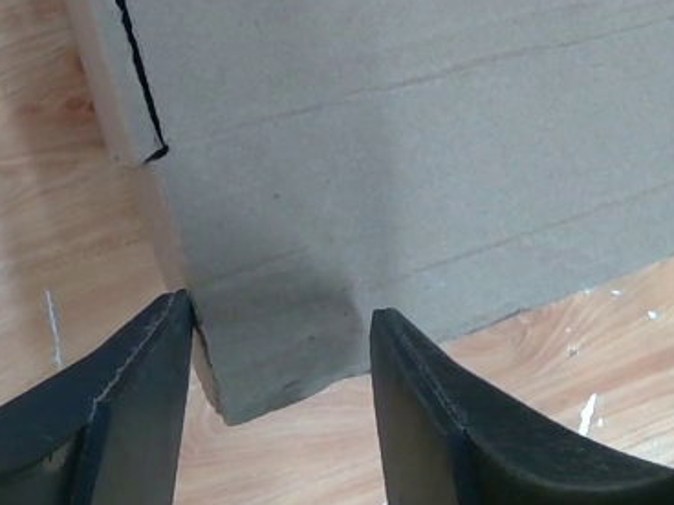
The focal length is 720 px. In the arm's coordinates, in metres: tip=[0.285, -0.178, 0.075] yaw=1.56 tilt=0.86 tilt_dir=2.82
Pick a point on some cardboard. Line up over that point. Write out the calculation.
Cardboard: pixel (488, 42)
Spot straight below the gripper: (272, 309)
Gap right in the picture ≈ 0.050 m
Gap up in the picture ≈ 0.061 m
Picture right, in the arm's axes = (cos(yaw), sin(yaw)) = (cos(1.56), sin(1.56)) = (0.011, 1.000)
Picture up, in the arm's axes = (-sin(yaw), cos(yaw)) = (-1.000, 0.011)
Move = gap right * picture right + gap up * picture up = 0.050 * (0.011, 1.000) + 0.061 * (-1.000, 0.011) = (-0.060, 0.051) m
New position = tip + move = (0.285, -0.178) + (-0.060, 0.051) = (0.225, -0.127) m
Length of the move = sqrt((-0.060)^2 + 0.051^2) = 0.079 m
Lined up before the move (within 0.02 m)? 0.079 >= 0.02, so no
